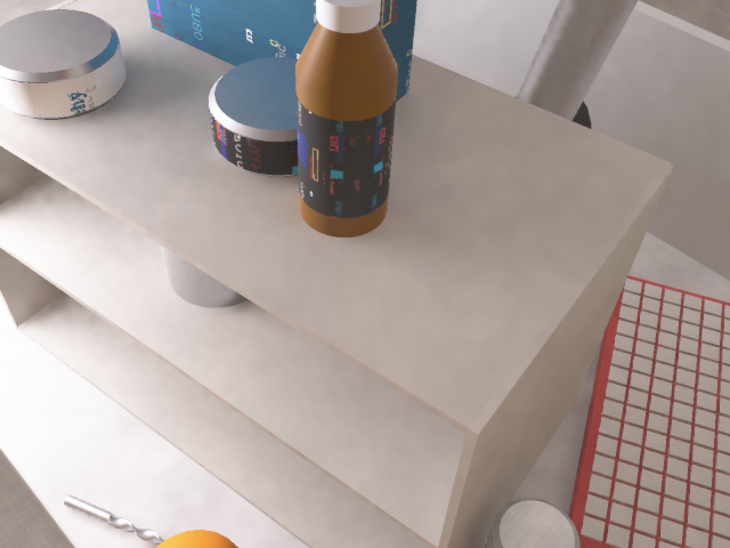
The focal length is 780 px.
Input: Tell me the distance from the camera to the keyboard near (658, 425).
Output: 66.2 cm
Input: Which is farther out, the bottle near (346, 119) or the can near (58, 64)?
Output: The can
Input: What's the difference between how far the point at (139, 381) is and how far the point at (607, 312) is from the camera?
Output: 11.3 cm
